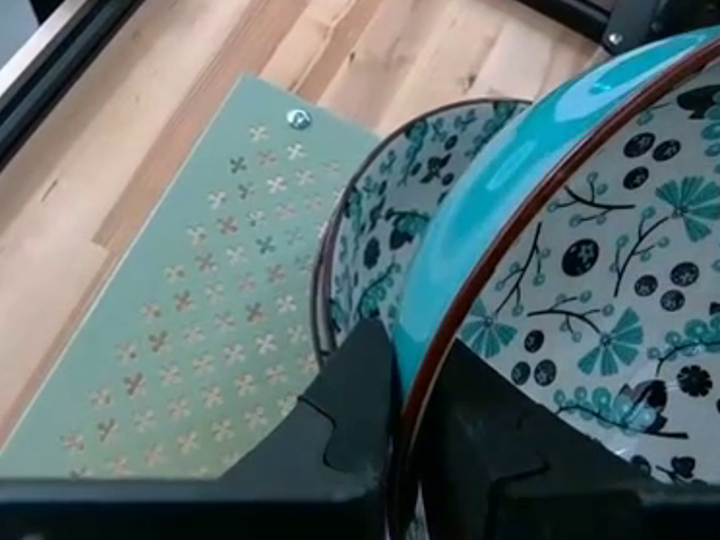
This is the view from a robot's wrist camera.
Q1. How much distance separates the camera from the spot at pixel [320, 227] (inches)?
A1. Around 9.3 inches.

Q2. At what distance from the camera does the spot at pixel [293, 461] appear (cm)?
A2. Looks like 6.1 centimetres.

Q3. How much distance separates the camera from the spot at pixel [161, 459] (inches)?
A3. Its depth is about 7.7 inches.

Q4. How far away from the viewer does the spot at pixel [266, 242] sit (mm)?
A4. About 230 millimetres.

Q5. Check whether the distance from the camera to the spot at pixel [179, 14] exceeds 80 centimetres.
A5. nope

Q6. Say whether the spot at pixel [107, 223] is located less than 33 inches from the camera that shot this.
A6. yep

